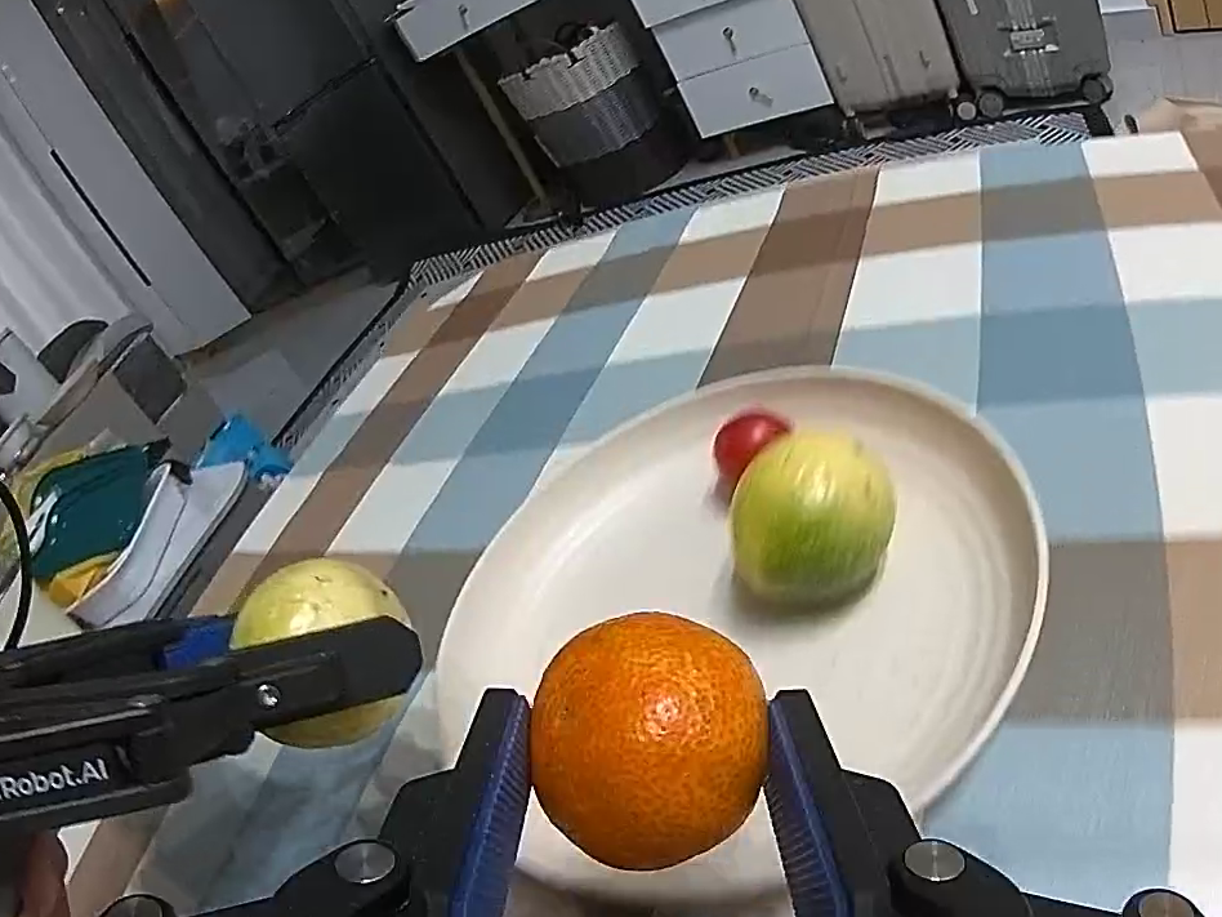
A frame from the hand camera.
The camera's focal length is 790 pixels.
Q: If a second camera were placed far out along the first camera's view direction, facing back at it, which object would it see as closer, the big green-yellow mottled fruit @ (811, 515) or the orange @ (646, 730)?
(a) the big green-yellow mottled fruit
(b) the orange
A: a
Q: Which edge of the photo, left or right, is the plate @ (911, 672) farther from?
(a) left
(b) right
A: a
